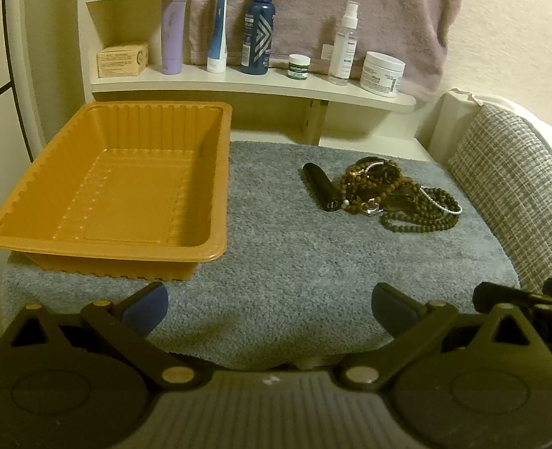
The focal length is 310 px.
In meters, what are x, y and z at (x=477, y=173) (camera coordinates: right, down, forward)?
(0.313, -0.075, 0.407)

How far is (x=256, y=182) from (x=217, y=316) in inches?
7.19

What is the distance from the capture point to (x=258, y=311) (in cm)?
25.5

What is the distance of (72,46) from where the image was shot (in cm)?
37.9

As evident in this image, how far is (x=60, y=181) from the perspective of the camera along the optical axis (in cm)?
29.7

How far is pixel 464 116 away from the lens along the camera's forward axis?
1.570 ft

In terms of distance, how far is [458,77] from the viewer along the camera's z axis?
493 mm

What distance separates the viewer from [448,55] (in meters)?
0.46

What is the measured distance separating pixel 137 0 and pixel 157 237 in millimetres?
366

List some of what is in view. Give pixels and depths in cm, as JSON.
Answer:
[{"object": "cream curved shelf", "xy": [253, 87], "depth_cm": 38.8}, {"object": "orange ribbed plastic tray", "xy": [110, 182], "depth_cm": 34.9}, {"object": "grey fluffy towel", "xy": [279, 261], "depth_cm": 29.4}]

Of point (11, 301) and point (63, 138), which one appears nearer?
point (11, 301)

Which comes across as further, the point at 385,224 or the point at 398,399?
the point at 385,224

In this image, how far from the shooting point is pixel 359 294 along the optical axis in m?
0.28

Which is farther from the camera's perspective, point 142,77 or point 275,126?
point 275,126

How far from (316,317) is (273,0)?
0.41m

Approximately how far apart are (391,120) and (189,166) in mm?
374

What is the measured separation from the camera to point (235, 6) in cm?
36.4

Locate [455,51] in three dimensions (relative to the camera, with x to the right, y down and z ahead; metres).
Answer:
(0.346, -0.326, 0.456)
